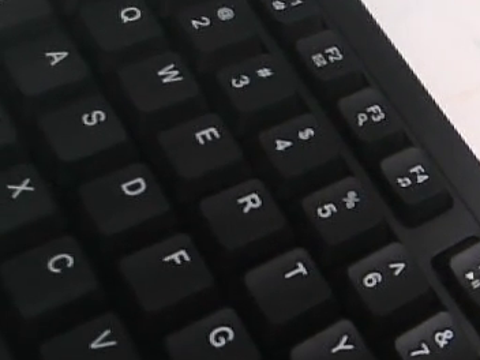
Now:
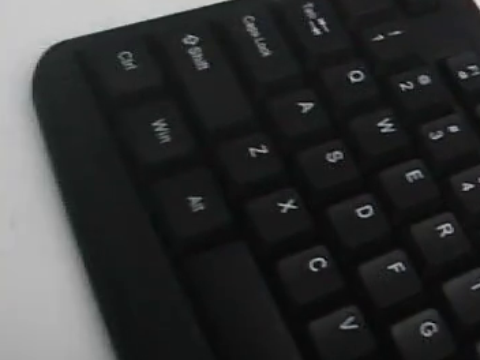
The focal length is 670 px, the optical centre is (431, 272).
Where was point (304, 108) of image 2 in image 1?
[55, 59]
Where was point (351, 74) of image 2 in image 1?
[123, 12]
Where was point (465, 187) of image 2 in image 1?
[280, 145]
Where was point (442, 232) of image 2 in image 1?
[245, 206]
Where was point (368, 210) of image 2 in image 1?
[139, 185]
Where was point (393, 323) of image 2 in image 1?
[168, 333]
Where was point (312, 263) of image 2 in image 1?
[53, 262]
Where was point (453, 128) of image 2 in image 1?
[264, 72]
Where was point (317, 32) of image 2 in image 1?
out of view
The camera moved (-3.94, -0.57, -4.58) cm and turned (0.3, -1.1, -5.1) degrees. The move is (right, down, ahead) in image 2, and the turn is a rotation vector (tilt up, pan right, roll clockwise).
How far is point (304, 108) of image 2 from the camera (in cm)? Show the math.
Same point in image 1: (55, 59)
Lens distortion: small
Corrected for the turn = (55, 59) rotated by (-0.3, 1.1, 5.1) degrees = (92, 33)
Shift in x = 92 - 304 = -212 px
Pixels from centre = 92 - 431 = -339 px
Depth = (focal length * move right - pixels from centre * move ahead) / shift = (670 * (-3.94) - (-339) * (-4.58)) / (-212) = (-2639.8 - 1552.62) / (-212) = -4192.42 / (-212) = 19.8 cm
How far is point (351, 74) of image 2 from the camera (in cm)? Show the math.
Same point in image 1: (123, 12)
Lens distortion: small
Corrected for the turn = (123, 12) rotated by (-0.3, 1.1, 5.1) degrees = (163, -7)
Shift in x = 163 - 351 = -188 px
Pixels from centre = 163 - 431 = -268 px
Depth = (focal length * move right - pixels from centre * move ahead) / shift = (670 * (-3.94) - (-268) * (-4.58)) / (-188) = (-2639.8 - 1227.44) / (-188) = -3867.24 / (-188) = 20.6 cm
